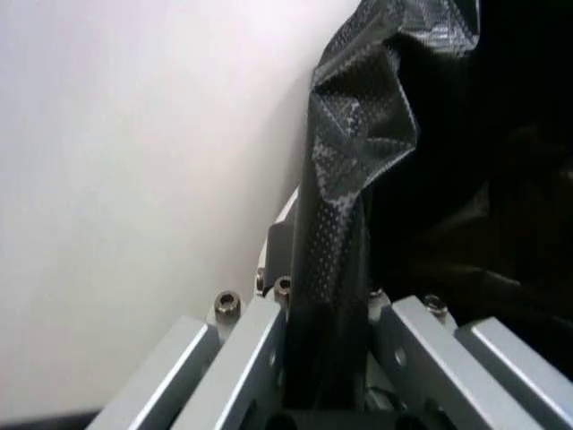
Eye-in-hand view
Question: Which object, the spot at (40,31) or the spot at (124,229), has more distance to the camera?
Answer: The spot at (124,229).

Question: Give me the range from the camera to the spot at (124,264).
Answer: Roughly 34.3 cm from the viewpoint.

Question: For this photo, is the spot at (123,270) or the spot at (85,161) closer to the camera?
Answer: The spot at (85,161), by the look of it.

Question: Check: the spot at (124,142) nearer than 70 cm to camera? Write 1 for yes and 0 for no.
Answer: 1

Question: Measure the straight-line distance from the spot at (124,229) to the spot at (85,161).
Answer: I'd say 6.8 cm.

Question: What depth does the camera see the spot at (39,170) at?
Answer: The depth is 28.0 cm.

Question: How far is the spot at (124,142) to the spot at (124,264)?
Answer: Best guess: 10.9 cm.

